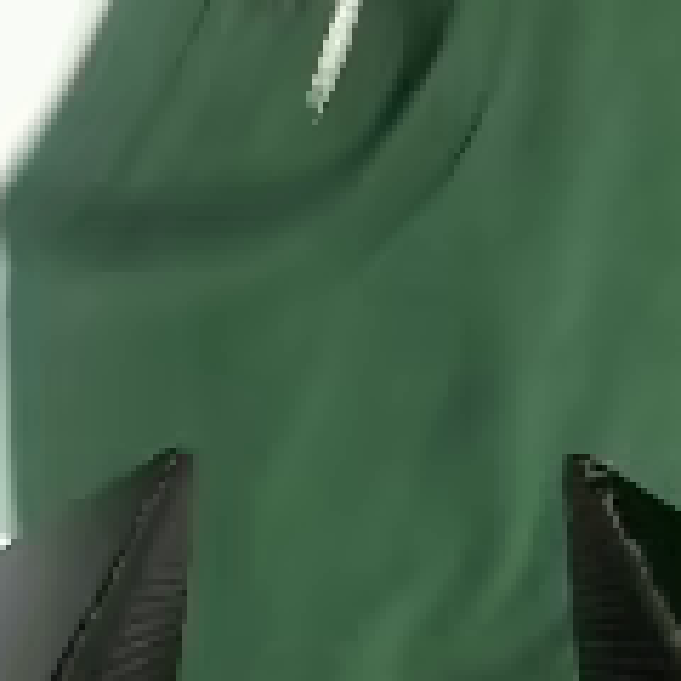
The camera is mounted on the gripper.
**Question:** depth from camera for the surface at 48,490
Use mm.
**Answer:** Around 311 mm.

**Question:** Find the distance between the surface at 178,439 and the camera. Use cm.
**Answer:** Around 32.2 cm.

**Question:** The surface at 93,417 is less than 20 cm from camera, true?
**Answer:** Nope.

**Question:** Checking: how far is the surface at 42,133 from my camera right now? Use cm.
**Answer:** Around 27.3 cm.

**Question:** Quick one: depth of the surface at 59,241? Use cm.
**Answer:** Around 28.5 cm.

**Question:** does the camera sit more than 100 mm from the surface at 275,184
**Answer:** Yep.

